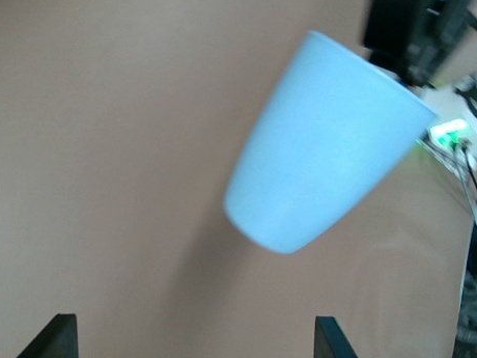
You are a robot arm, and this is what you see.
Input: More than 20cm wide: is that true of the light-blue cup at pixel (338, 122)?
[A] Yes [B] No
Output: B
